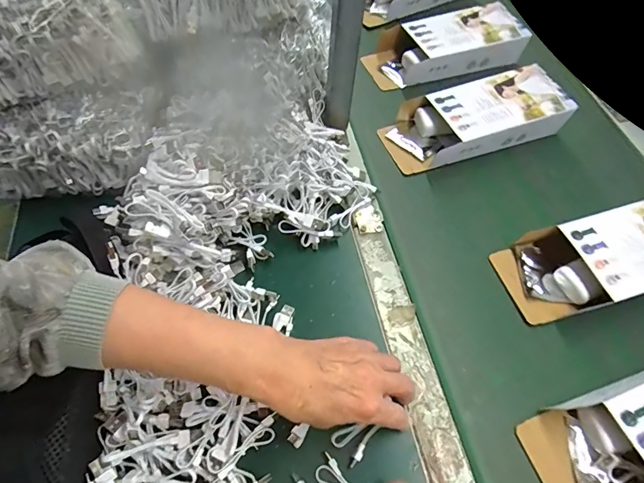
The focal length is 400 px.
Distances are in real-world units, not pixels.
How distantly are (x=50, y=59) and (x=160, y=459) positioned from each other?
40.8cm

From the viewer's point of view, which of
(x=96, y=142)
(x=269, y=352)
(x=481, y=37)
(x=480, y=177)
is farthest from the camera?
(x=481, y=37)

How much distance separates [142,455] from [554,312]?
0.433 metres

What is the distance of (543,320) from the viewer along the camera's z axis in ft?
1.420

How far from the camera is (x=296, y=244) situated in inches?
18.29

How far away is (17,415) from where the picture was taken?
0.309 meters

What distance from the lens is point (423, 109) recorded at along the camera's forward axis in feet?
1.827

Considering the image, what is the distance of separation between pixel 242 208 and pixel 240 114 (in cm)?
12.7

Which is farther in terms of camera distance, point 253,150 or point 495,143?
point 495,143

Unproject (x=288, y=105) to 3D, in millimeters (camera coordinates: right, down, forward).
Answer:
(-44, -182, 531)

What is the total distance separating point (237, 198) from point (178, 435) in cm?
22.5

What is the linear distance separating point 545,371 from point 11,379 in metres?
0.468

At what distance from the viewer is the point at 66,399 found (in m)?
0.328

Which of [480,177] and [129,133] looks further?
[480,177]

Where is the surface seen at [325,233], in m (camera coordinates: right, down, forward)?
(0.004, -0.010, 0.457)

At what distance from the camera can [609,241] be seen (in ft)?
1.428

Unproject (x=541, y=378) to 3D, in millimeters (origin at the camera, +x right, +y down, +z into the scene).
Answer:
(224, 139, 406)

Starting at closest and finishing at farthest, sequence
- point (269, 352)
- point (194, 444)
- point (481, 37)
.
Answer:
point (269, 352) → point (194, 444) → point (481, 37)

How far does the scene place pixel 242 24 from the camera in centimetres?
51.6

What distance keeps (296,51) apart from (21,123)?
0.330 meters

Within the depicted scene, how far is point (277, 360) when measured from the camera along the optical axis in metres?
0.294

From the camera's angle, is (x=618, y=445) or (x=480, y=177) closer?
(x=618, y=445)

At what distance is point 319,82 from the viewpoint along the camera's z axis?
1.808ft
